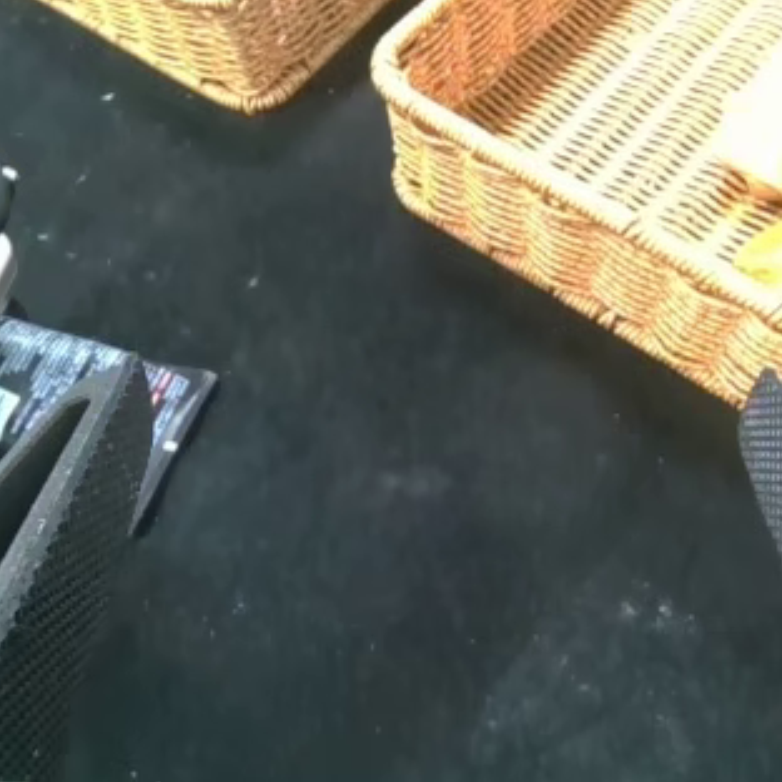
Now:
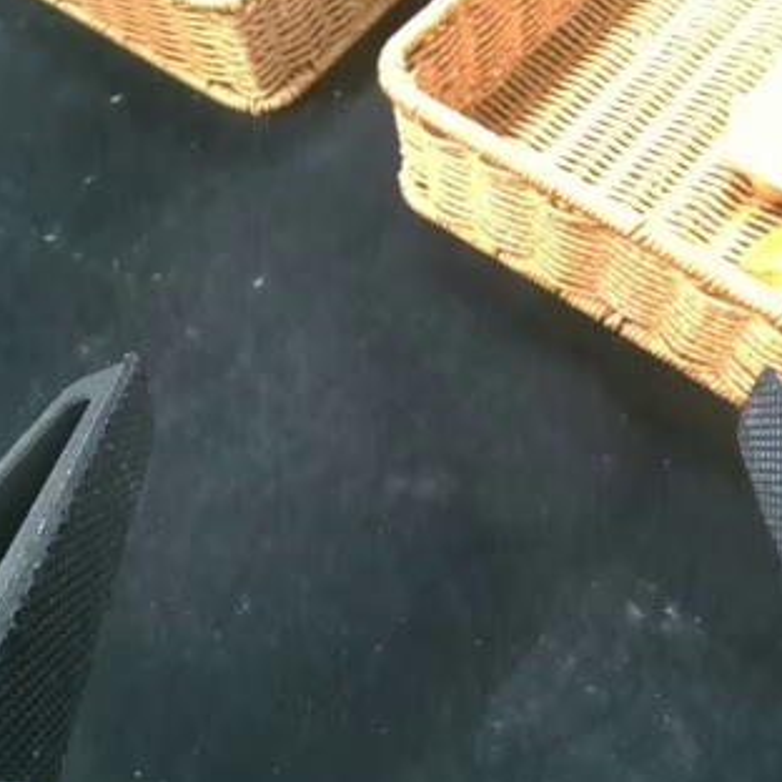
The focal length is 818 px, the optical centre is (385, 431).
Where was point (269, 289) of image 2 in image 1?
[263, 287]
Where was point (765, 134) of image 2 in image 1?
[758, 131]
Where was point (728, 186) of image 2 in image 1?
[721, 184]
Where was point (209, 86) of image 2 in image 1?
[202, 84]
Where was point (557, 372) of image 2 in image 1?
[551, 370]
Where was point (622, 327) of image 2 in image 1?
[616, 325]
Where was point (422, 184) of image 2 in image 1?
[415, 182]
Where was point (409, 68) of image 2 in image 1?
[402, 66]
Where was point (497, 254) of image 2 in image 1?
[490, 252]
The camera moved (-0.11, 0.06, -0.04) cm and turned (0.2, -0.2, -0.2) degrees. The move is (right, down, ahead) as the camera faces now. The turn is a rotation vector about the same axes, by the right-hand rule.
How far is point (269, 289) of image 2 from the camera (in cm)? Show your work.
Same point in image 1: (263, 287)
Lens distortion: small
Without the rotation = (263, 287) rotated by (-0.2, 0.2, 0.2) degrees = (266, 290)
Parallax in x = 266 − 269 = -3 px, too small to triangulate
Depth by eye ≈ 36.9 cm
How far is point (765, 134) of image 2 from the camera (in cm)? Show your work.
Same point in image 1: (758, 131)
Lens distortion: small
Without the rotation = (758, 131) rotated by (-0.2, 0.2, 0.2) degrees = (762, 135)
Parallax in x = 762 − 765 = -3 px, too small to triangulate
Depth by eye ≈ 32.0 cm
